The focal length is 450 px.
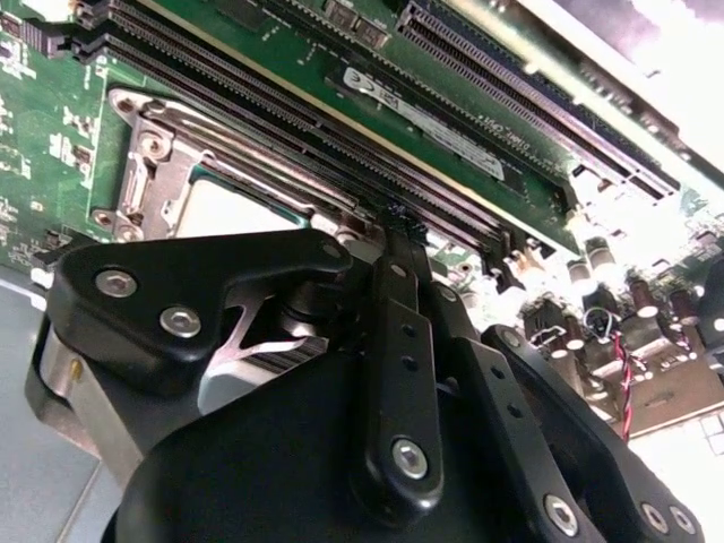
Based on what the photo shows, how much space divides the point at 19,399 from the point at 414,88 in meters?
0.194

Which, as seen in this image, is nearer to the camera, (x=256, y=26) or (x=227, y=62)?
(x=256, y=26)

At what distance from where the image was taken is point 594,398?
174 millimetres

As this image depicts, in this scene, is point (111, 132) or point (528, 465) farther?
point (111, 132)

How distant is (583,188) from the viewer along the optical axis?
0.449 feet

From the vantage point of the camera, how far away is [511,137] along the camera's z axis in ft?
0.422

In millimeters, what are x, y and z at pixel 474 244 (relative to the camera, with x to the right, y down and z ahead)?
(39, -8, 153)

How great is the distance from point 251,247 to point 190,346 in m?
0.034

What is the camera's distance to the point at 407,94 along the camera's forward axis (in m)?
0.116

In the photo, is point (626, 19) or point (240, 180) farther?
point (240, 180)

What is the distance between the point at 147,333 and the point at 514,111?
10.7cm

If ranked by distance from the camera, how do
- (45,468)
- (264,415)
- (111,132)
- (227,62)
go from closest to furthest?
(264,415)
(227,62)
(111,132)
(45,468)

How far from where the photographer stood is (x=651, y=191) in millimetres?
125

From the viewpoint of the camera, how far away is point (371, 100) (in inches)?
4.12

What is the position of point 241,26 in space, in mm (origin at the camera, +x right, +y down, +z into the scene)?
(-25, -51, 94)

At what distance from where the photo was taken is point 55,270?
0.070 metres

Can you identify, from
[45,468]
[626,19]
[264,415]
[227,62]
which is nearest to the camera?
[626,19]

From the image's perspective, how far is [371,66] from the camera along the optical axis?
0.377ft

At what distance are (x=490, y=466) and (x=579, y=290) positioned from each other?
104mm

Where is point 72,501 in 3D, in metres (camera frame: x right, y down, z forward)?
(-0.110, 0.089, 0.171)

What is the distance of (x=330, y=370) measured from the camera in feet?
0.267

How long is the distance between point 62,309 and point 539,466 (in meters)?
0.078

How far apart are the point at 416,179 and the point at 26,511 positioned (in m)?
0.183
